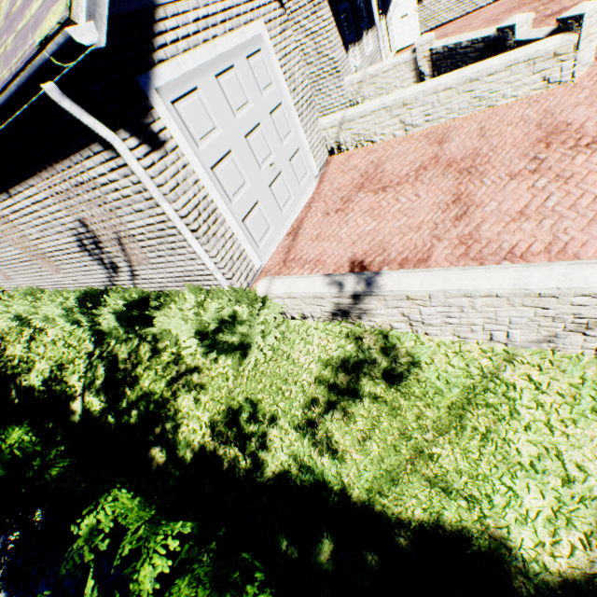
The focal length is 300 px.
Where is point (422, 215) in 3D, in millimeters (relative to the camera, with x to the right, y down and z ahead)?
(2124, -1418, 5129)

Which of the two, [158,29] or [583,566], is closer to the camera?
[583,566]

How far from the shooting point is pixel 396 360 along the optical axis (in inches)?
156

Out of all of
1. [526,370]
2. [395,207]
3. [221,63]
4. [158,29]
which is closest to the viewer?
[526,370]

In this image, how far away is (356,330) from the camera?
4.38 metres

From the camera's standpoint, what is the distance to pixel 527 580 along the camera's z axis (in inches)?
100

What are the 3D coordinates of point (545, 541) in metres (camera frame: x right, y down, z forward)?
(2.17, 2.14, 2.62)

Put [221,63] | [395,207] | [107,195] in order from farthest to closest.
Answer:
[395,207], [221,63], [107,195]

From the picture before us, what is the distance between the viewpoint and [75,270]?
21.9 feet

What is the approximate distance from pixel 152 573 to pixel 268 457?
174 cm

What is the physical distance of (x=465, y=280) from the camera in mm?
3197

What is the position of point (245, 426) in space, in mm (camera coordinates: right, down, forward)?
(-731, 1779, 4141)

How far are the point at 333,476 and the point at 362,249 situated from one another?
11.6ft

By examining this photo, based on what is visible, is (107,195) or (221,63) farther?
(221,63)

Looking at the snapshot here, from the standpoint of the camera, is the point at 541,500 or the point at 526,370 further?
the point at 526,370

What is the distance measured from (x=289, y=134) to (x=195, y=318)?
4.34 metres

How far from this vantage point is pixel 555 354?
3408 millimetres

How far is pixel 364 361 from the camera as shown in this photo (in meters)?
4.04

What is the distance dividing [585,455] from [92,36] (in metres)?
5.62

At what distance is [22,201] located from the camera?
5.25m

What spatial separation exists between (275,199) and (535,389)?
4.99 m

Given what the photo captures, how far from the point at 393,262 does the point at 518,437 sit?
275 cm

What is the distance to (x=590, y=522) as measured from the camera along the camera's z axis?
8.46 feet
